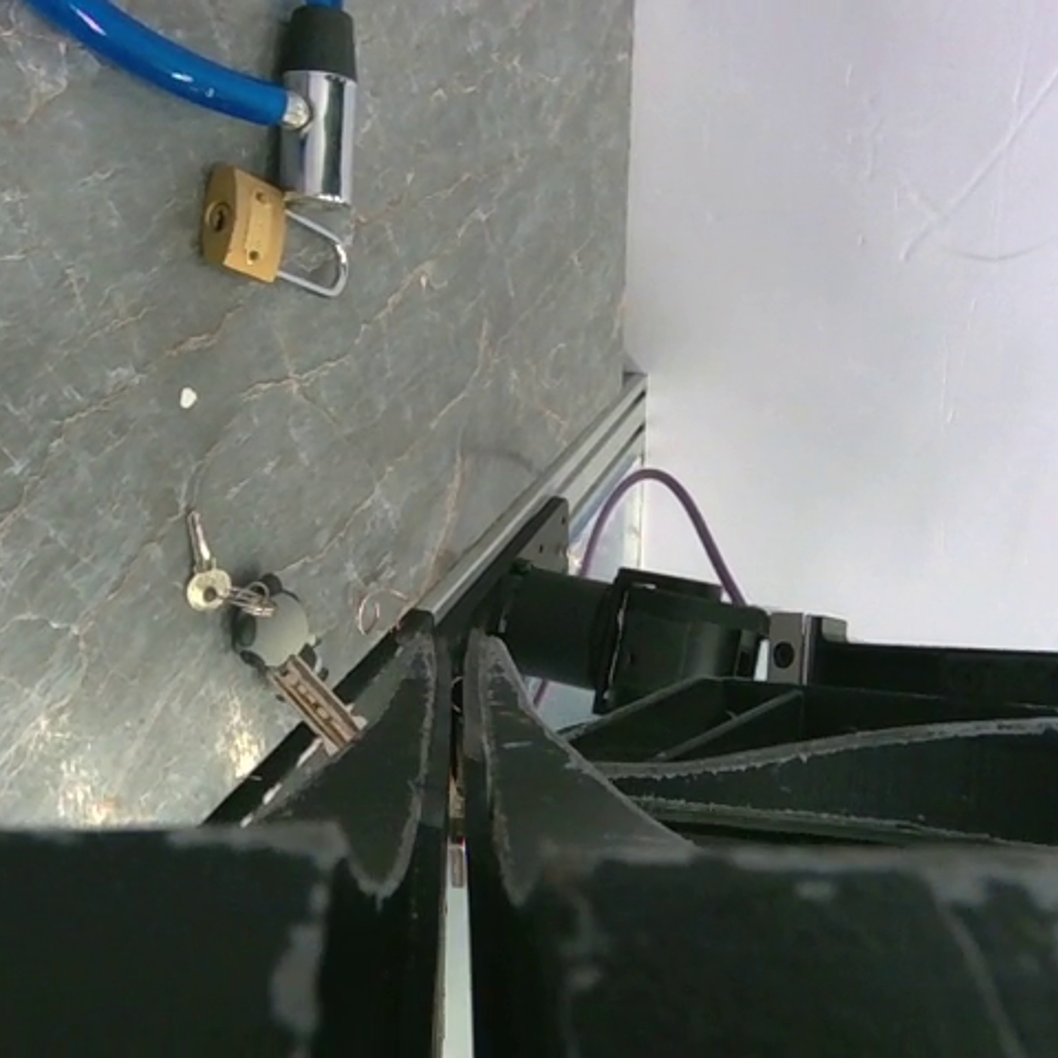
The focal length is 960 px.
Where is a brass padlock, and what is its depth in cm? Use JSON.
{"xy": [245, 210], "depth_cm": 28.9}
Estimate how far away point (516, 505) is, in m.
0.57
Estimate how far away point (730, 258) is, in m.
0.71
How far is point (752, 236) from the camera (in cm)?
69.4
